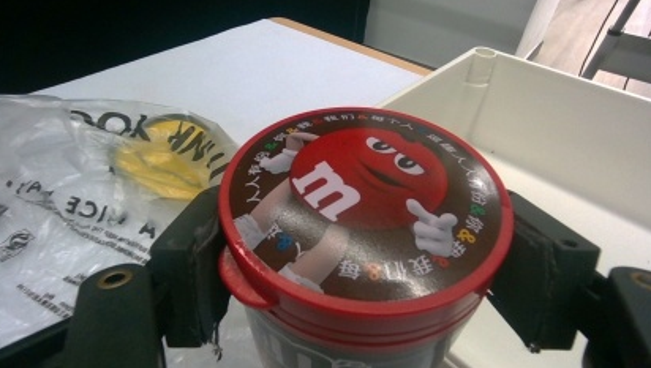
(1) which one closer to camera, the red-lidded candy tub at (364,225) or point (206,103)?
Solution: The red-lidded candy tub at (364,225).
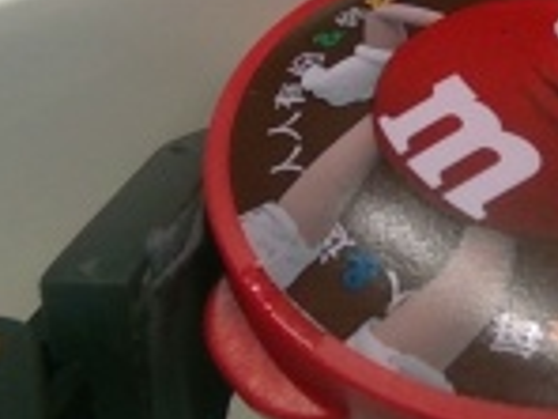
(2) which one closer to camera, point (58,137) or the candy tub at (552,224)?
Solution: The candy tub at (552,224).
